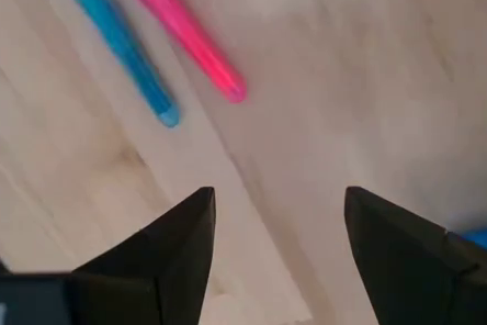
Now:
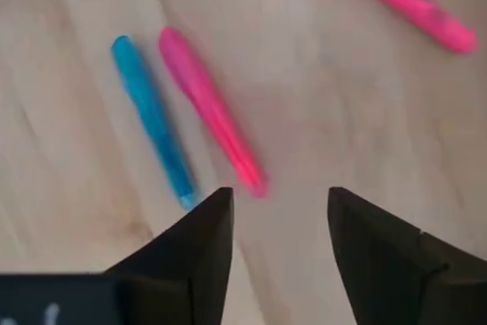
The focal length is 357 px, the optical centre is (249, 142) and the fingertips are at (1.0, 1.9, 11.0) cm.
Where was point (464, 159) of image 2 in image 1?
[451, 27]
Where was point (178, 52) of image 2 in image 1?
out of view
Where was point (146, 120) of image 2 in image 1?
[108, 36]
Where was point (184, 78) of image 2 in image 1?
out of view
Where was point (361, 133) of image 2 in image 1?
[338, 17]
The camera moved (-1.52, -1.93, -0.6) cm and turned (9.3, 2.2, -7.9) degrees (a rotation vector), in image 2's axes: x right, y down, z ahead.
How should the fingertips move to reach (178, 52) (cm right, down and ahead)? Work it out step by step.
In image 1: out of view, so can't triangulate
Estimated depth ~ 15.9 cm
Right of the camera = (x - centre x) * depth / focal length = (178 - 249) * 15.9 / 357 = -3.2 cm
Down from the camera = (y - centre y) * depth / focal length = (52 - 142) * 15.9 / 357 = -4.0 cm
Offset = (right, down, depth) - fingertips = (-3.2, -4.0, 15.9) - (1.0, 1.9, 11.0) = (-4.2, -5.9, 4.9) cm
Would the fingertips close on that exact spot? no
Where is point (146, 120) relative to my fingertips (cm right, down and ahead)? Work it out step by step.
In image 1: (108, 36)
Lens distortion: small
With the camera's turn undone = (108, 36) rotated by (-9.3, -2.2, 7.9) degrees = (109, 77)
Disparity in y = 77 - 120 = -43 px
Pixels from centre = 77 - 142 = -65 px
Depth = (focal length * move down - pixels from centre * move ahead) / disparity = (357 * (-1.93) - (-65) * (-0.6)) / (-43) = (-689.01 - 39) / (-43) = -728.01 / (-43) = 16.9 cm
Right of the camera = (x - centre x) * depth / focal length = (146 - 249) * 16.9 / 357 = -4.9 cm
Down from the camera = (y - centre y) * depth / focal length = (120 - 142) * 16.9 / 357 = -1.0 cm
Offset = (right, down, depth) - fingertips = (-4.9, -1.0, 16.9) - (1.0, 1.9, 11.0) = (-5.9, -2.9, 5.9) cm
Would the fingertips close on that exact spot? no
